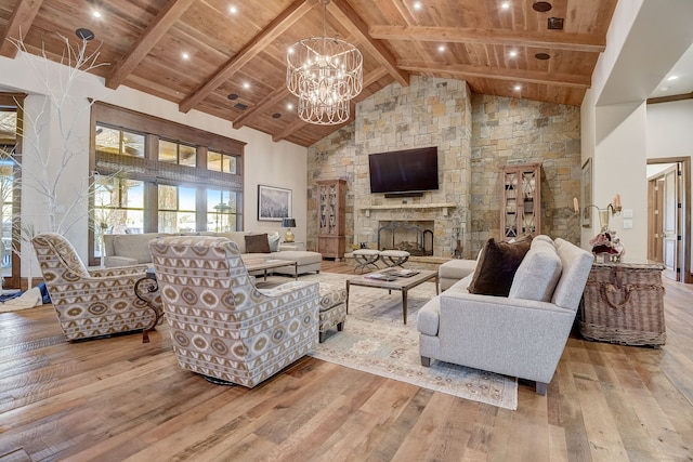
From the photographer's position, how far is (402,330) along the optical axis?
308cm

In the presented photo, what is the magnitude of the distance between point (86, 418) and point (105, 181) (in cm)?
479

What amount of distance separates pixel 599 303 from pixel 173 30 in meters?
6.18

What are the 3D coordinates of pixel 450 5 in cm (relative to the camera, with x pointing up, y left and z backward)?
(287, -133, -421)

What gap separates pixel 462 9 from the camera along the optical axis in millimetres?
4195

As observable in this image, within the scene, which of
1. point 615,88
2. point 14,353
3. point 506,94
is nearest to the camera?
point 14,353

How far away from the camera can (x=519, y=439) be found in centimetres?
153

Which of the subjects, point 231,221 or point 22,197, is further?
point 231,221

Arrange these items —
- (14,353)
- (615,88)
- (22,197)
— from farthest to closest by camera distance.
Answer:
(22,197)
(615,88)
(14,353)

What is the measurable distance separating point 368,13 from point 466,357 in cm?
509

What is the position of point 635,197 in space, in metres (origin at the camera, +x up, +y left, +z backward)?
(0.41, -3.54, -4.04)

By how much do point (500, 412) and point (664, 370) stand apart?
1.47 metres

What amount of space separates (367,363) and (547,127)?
21.6 feet

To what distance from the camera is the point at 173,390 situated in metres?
2.00

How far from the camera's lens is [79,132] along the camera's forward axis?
501cm

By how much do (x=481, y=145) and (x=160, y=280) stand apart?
7112 millimetres

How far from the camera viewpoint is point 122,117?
5.52 meters

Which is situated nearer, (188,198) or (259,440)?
(259,440)

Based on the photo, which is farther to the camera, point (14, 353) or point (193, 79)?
point (193, 79)

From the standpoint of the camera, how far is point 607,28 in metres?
3.59

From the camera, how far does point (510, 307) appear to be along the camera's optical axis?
77.3 inches

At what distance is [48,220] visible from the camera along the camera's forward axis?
4.75 m

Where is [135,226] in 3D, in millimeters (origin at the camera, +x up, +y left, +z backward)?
(77, 3738, -5852)
